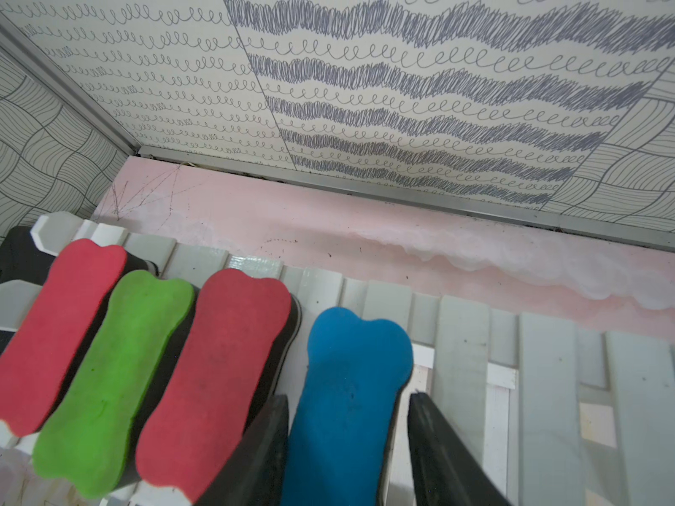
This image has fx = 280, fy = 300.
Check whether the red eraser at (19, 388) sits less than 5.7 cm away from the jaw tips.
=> no
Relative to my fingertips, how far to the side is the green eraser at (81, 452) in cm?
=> 9.0 left
